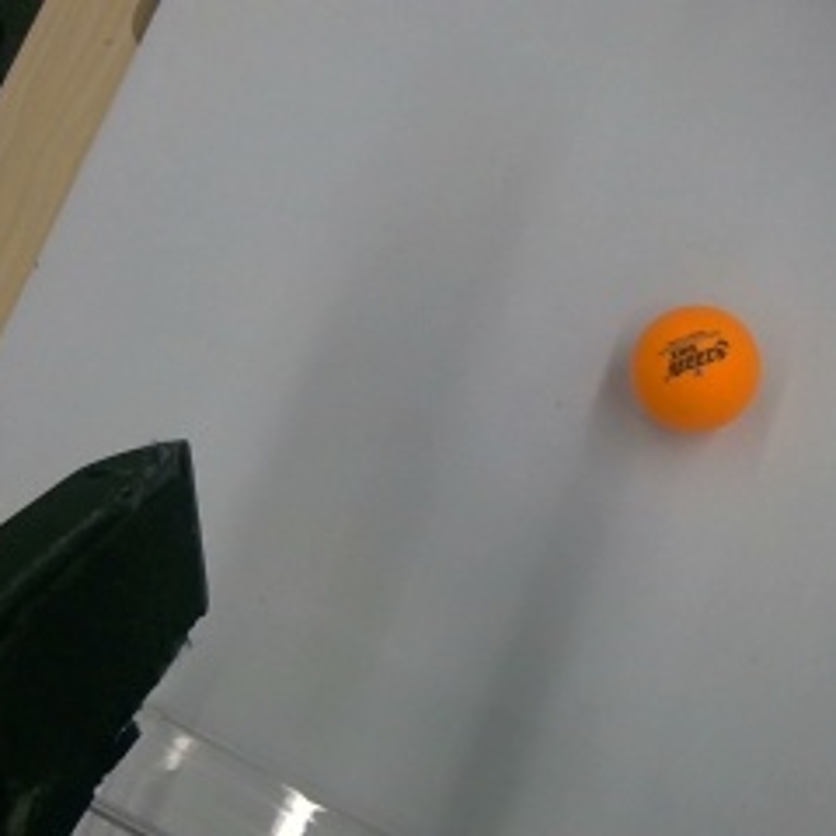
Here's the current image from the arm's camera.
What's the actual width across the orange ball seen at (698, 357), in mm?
approximately 38 mm
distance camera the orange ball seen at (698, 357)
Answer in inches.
approximately 8.8 in
